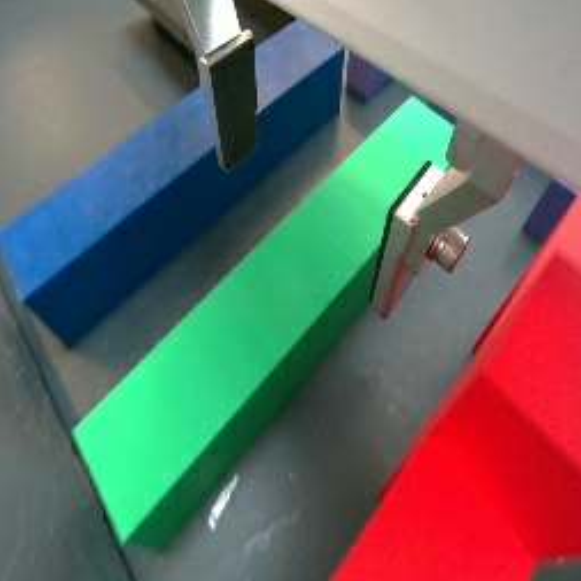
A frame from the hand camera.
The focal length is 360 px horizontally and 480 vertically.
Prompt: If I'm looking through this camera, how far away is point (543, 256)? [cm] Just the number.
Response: 11.5

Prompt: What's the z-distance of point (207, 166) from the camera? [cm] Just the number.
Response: 18.6

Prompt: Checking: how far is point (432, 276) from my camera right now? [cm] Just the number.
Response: 19.3

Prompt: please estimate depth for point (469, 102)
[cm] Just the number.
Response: 6.2

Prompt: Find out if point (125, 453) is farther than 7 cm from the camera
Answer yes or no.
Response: Yes.

